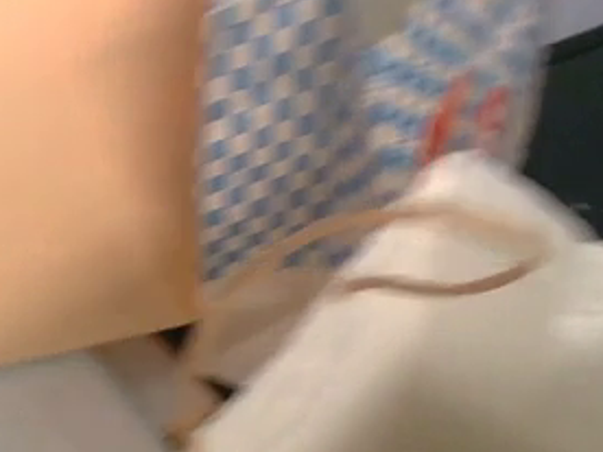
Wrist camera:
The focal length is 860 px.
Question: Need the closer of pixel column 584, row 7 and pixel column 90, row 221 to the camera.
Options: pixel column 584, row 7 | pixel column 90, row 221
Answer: pixel column 90, row 221

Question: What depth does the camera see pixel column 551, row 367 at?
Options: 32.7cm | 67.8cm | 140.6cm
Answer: 32.7cm

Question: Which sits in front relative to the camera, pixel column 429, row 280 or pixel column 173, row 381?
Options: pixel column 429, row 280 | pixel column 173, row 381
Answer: pixel column 429, row 280

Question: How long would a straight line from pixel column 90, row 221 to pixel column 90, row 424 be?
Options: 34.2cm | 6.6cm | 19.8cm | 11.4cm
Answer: 11.4cm

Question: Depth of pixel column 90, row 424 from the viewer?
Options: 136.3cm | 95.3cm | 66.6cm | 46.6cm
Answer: 46.6cm

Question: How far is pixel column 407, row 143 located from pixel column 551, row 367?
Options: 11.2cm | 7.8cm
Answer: 11.2cm

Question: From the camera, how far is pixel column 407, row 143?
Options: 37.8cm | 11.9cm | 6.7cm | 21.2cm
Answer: 37.8cm

